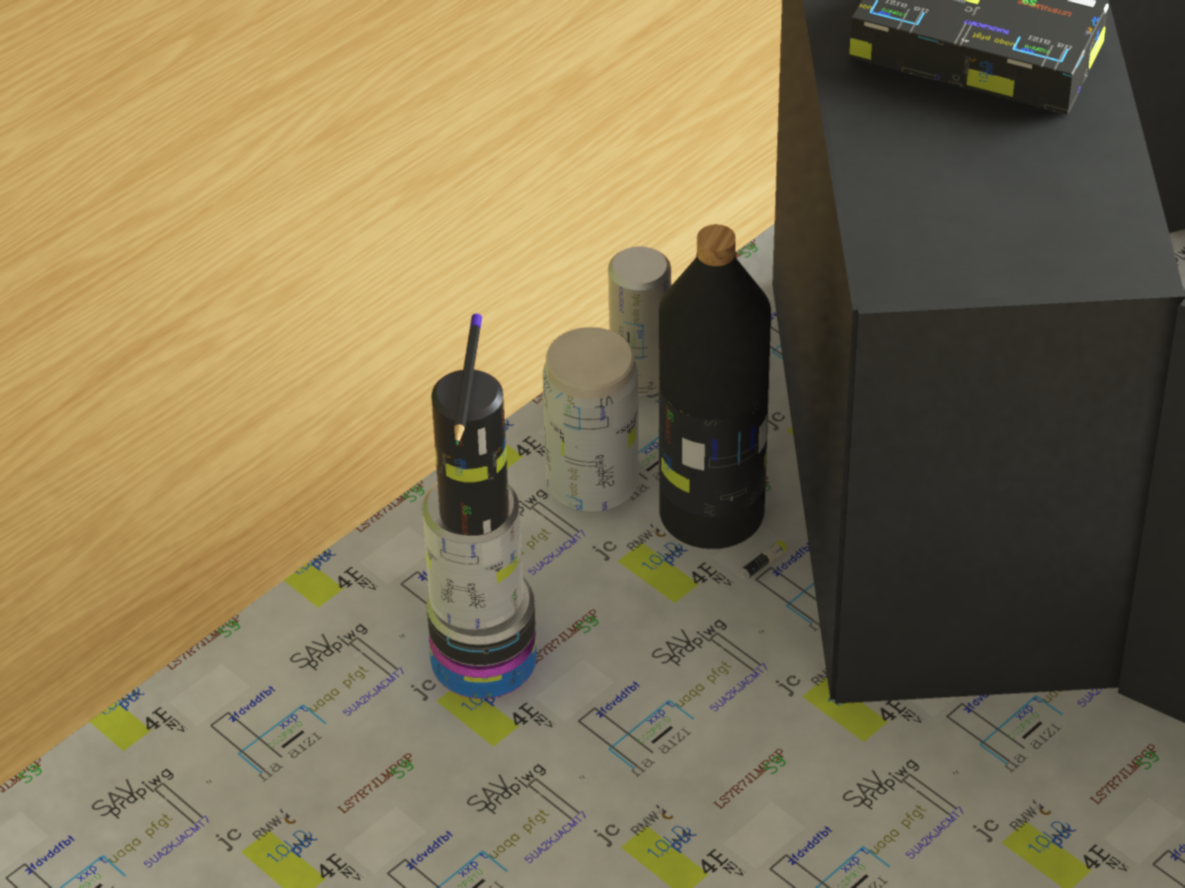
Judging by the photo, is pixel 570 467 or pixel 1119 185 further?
pixel 570 467

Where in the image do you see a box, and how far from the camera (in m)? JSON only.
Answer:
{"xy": [987, 44], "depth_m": 2.479}

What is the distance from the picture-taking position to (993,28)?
8.175ft

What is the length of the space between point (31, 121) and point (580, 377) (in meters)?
1.911

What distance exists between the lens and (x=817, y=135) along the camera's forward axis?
252.6cm

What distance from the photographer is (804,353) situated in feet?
8.928

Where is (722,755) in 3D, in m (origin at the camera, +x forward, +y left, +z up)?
(2.627, -0.101, -0.243)

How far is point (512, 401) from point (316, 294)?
310 millimetres

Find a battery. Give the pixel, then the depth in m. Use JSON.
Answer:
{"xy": [763, 558], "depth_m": 2.752}

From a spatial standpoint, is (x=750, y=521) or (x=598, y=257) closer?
(x=750, y=521)

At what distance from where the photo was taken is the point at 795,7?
2639mm

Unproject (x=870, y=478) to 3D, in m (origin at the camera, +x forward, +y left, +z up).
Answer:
(2.469, -0.204, -0.025)

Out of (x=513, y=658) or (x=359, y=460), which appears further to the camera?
(x=359, y=460)

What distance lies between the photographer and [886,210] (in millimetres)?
2417

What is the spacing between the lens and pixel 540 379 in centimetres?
409.1

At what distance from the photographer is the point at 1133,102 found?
249.3 cm

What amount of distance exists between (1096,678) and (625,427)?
42.8 cm

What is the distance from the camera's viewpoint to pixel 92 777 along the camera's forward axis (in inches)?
103.18

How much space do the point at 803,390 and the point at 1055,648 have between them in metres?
0.303
